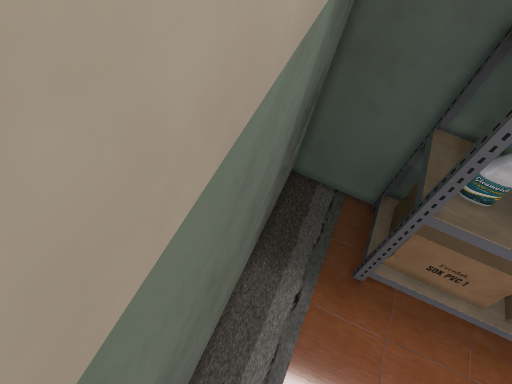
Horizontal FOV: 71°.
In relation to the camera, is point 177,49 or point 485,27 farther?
point 485,27

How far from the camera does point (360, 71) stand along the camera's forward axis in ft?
3.820

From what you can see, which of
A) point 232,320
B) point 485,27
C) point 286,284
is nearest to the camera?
point 485,27

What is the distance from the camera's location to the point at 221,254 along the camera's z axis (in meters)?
0.609

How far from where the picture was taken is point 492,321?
1.267 m

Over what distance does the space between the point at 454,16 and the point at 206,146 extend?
0.973 meters

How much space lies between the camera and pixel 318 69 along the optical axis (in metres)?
0.867

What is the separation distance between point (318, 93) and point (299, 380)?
950 mm

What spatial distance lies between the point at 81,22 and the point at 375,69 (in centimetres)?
116.8

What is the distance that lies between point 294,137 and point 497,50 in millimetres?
565

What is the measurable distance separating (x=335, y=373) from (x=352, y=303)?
0.255 metres

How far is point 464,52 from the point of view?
100.0 cm

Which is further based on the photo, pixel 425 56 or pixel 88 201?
pixel 425 56

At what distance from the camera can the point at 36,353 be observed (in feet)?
0.537

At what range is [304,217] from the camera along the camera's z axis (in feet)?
4.981

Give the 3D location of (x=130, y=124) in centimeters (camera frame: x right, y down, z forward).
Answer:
(-5.5, -3.0, 15.8)

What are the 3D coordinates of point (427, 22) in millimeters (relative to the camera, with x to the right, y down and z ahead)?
(470, -464, 982)

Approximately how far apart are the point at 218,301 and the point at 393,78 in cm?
86.1

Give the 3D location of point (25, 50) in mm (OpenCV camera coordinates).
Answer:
(-60, -37, 94)

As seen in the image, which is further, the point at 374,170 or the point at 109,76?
the point at 374,170

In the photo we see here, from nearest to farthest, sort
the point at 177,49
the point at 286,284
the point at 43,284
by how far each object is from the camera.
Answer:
the point at 43,284 → the point at 177,49 → the point at 286,284

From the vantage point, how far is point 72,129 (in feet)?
0.406

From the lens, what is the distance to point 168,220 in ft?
0.866
